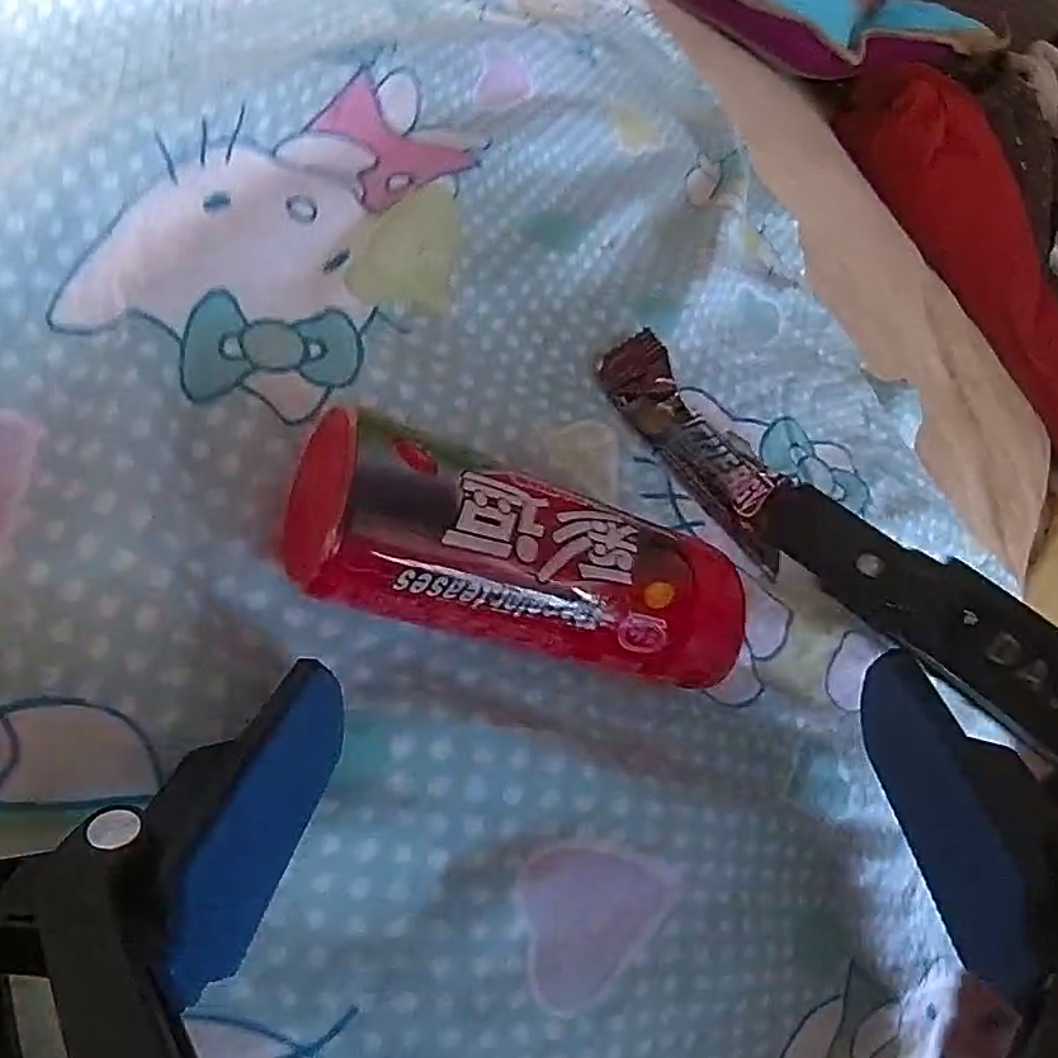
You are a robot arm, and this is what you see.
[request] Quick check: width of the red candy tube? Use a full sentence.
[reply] To fit around the red candy tube, the fingers should spread 0.03 meters.
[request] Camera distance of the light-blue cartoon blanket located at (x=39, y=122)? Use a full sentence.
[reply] The light-blue cartoon blanket is at a depth of 0.12 meters.
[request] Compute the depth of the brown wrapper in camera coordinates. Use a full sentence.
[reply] From the viewpoint of this photo, the brown wrapper is 0.22 meters away.
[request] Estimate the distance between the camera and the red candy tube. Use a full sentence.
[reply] The photo places the red candy tube at a depth of 0.12 meters.
